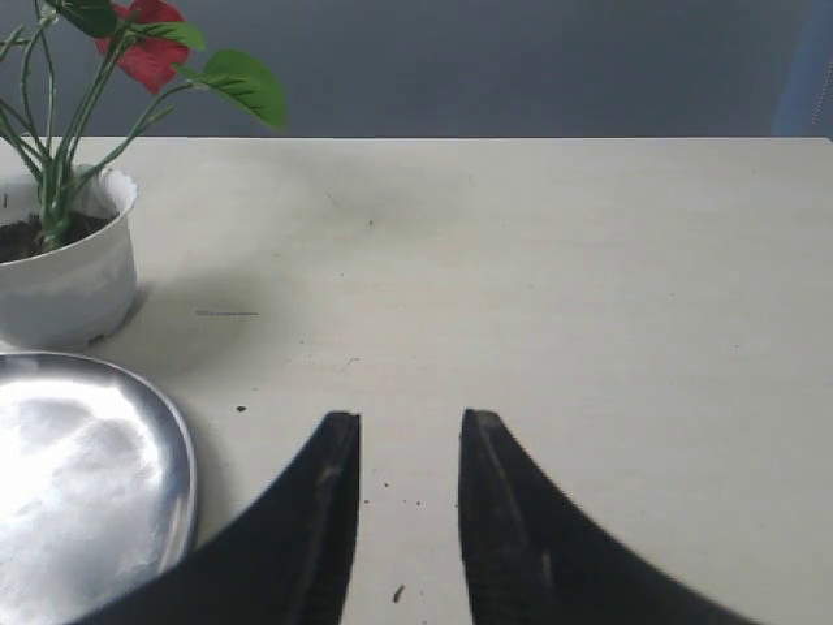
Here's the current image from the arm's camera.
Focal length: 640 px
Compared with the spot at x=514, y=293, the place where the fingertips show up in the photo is lower.
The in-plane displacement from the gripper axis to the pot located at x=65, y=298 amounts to 20.1 cm left and 6.8 cm down.
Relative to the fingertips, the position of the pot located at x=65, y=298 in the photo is higher.
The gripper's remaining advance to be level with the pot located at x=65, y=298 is 25.4 cm.
